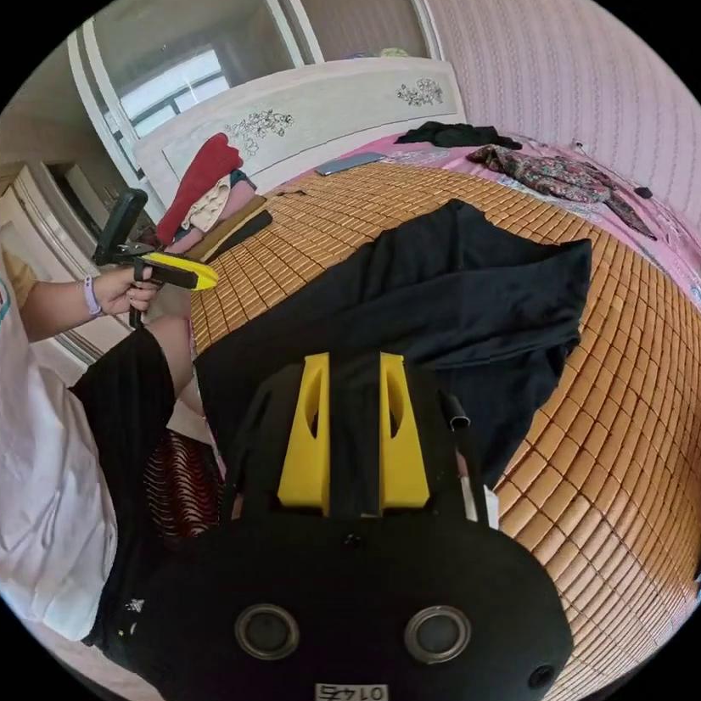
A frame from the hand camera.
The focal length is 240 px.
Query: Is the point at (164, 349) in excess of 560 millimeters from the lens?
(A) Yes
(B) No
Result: (B)
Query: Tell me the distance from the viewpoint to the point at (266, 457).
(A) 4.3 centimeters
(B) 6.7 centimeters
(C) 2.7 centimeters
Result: (B)
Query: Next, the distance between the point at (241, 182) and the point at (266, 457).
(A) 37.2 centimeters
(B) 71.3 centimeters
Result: (B)
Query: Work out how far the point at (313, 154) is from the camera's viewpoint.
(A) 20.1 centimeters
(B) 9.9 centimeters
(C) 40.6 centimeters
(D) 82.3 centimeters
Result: (D)
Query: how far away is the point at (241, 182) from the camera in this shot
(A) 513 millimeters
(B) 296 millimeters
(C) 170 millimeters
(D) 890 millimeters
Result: (A)
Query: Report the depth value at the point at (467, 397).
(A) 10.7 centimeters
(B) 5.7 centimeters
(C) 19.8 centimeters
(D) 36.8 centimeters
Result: (C)
